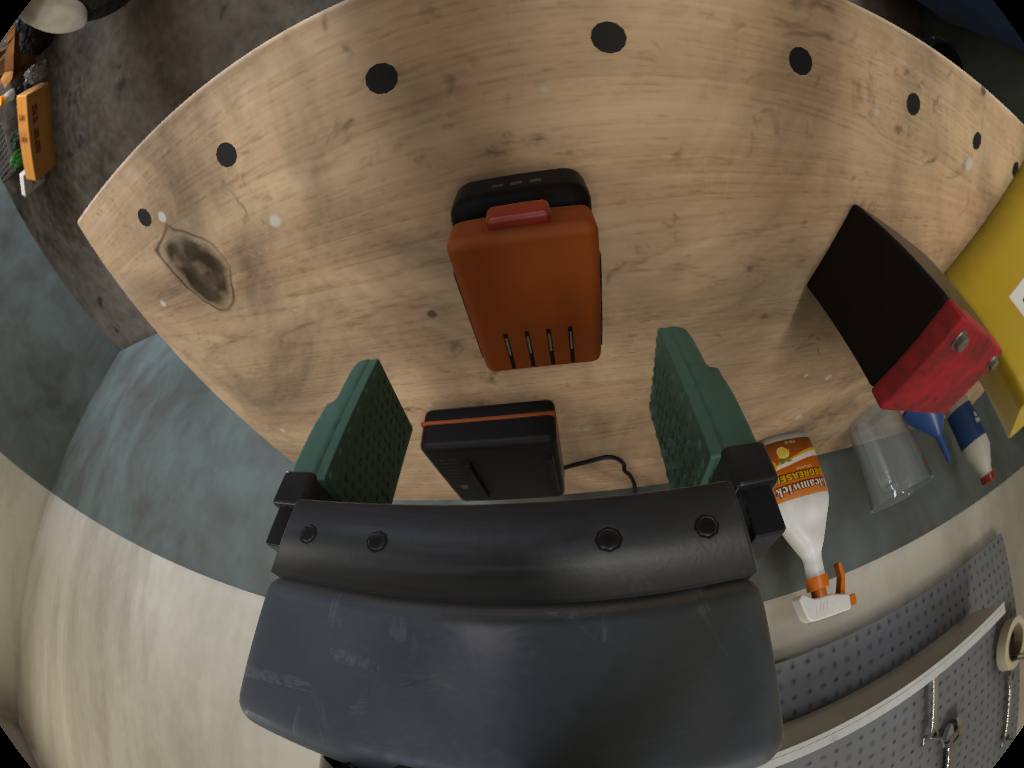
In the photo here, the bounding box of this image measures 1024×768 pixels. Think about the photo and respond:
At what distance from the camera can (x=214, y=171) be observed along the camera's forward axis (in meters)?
0.166

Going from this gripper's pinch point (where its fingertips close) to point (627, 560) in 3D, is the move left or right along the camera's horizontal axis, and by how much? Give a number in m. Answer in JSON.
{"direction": "right", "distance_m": 0.016}

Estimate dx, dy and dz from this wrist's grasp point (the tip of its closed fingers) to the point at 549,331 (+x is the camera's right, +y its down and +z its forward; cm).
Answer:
(1.8, -2.9, 7.1)

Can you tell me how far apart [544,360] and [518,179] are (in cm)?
10.6

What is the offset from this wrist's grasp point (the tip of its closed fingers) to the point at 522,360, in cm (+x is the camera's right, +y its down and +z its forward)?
(0.3, -1.4, 9.0)

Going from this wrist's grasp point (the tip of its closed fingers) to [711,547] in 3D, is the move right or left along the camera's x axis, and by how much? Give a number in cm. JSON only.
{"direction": "right", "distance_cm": 3.1}

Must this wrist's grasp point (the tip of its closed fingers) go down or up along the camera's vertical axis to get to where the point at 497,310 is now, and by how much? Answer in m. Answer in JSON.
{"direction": "up", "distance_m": 0.038}

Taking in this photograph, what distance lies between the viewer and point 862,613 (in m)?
0.317

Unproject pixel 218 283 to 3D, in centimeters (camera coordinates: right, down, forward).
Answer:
(-25.2, -8.6, 24.1)

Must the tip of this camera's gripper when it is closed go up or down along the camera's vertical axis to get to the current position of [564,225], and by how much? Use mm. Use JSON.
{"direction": "up", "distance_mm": 71}

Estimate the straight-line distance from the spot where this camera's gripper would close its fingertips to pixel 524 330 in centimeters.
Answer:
7.7

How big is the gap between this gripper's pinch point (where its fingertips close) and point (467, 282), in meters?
0.072

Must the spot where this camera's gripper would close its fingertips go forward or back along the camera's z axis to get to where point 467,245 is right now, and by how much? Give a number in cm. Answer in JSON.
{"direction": "forward", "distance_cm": 2.9}

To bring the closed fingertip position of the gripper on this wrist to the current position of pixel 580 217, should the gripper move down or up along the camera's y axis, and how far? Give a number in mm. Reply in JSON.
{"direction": "up", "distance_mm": 75}

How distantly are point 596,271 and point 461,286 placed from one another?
6.7 centimetres

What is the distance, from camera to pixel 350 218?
211 millimetres

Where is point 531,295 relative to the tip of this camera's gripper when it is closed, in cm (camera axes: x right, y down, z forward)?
(0.7, -4.4, 5.1)

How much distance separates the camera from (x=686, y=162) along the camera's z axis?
17.7 cm

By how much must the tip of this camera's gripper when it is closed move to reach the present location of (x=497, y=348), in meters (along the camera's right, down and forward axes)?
(-0.011, -0.020, 0.082)

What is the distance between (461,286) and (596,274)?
0.067 meters
